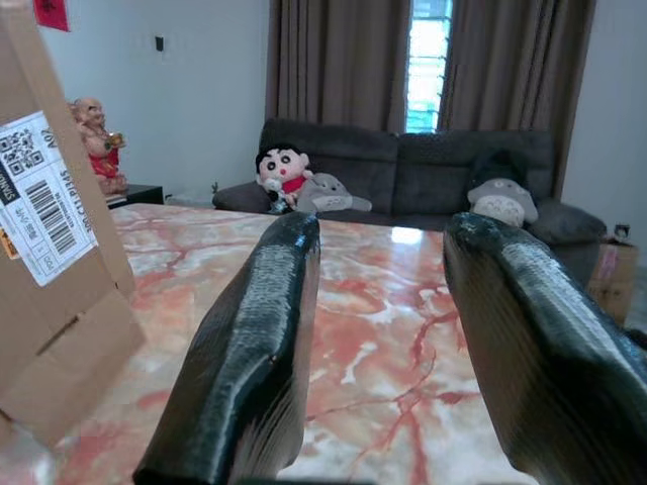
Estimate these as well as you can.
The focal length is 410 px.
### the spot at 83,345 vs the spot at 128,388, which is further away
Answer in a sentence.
Seen from the camera, of the spot at 83,345 and the spot at 128,388 the further one is the spot at 128,388.

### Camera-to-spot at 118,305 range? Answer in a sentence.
The spot at 118,305 appears at a camera distance of 315 millimetres.

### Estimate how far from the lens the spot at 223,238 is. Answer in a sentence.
The spot at 223,238 lies at roughly 765 millimetres from the camera.

